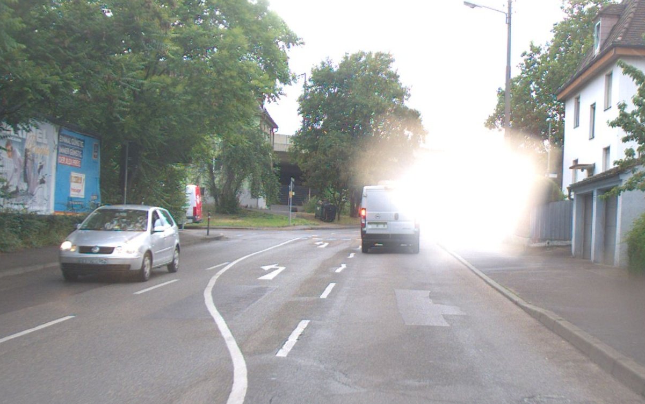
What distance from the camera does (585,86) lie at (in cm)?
3837

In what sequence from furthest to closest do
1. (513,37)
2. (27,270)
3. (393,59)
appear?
(393,59), (513,37), (27,270)

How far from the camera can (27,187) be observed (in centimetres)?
2409

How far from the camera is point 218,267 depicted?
2199cm

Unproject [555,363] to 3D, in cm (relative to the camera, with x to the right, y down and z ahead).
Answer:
(235, 155, 859)

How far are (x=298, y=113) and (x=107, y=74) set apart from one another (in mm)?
51873

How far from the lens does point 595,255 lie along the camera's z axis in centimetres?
2555

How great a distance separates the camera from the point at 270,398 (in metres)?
7.01

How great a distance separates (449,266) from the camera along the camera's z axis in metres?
23.3

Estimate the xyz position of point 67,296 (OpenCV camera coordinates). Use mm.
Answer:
(-4254, 1512, 14950)

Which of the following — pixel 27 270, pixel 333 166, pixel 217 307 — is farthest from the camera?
pixel 333 166

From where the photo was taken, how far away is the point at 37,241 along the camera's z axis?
23733 millimetres

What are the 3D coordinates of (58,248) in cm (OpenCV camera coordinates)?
(-712, 119, 2421)

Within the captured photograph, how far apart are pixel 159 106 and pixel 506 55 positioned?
14810 millimetres

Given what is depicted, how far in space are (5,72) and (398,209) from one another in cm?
1395

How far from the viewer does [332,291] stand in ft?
52.2

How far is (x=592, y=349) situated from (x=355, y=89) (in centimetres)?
6634

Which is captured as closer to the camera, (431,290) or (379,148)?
(431,290)

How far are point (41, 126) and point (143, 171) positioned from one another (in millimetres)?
8988

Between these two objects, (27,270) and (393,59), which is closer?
(27,270)

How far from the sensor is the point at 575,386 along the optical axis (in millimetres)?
7496

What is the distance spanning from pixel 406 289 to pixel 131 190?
18615mm

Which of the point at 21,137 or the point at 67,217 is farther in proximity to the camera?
the point at 67,217
